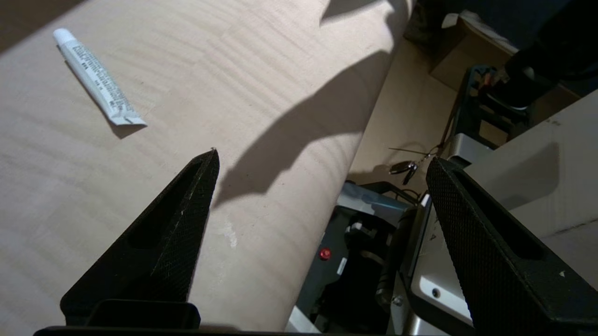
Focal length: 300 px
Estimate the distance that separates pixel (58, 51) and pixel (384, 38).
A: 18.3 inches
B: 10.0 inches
B
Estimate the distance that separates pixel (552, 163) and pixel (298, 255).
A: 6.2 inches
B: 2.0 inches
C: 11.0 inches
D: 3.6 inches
C
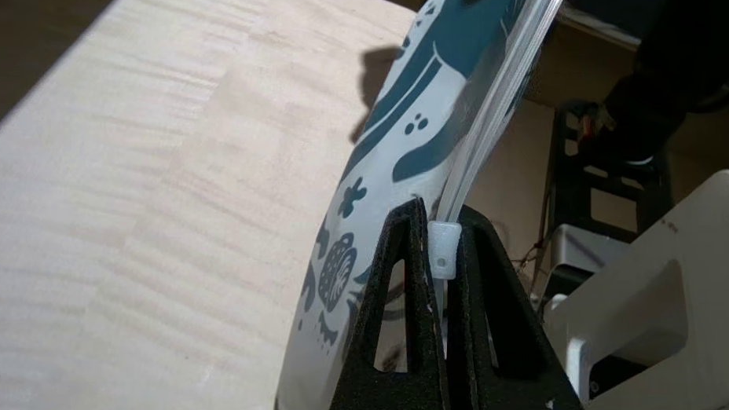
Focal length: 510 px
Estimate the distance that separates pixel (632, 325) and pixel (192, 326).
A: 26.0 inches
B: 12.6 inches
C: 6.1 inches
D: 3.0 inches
B
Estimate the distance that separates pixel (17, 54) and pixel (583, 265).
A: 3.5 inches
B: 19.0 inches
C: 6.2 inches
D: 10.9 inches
B
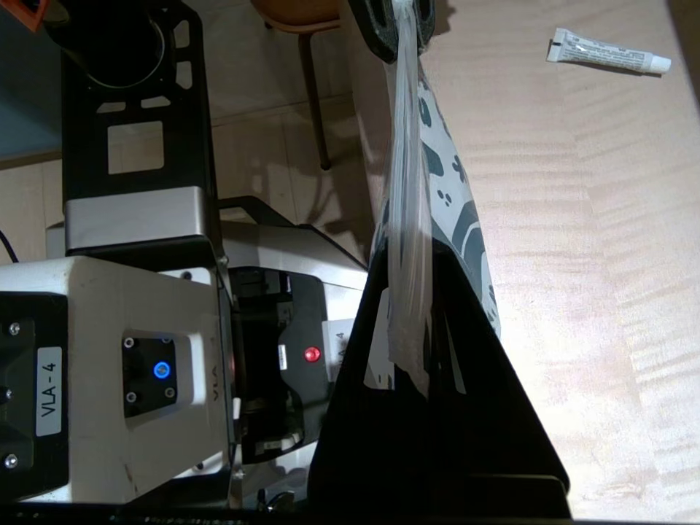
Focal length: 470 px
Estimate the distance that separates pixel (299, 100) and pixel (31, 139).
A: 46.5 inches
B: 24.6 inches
B
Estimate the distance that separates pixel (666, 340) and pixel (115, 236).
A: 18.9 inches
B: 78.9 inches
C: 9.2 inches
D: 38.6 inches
A
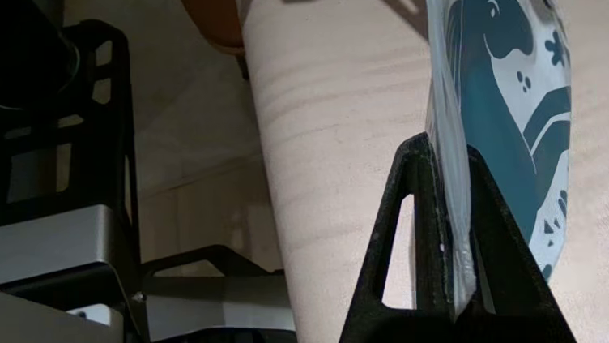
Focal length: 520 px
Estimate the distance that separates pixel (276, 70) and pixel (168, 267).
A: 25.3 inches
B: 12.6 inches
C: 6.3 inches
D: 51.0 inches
A
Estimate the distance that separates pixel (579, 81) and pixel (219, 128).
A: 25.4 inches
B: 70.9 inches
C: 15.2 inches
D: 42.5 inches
D
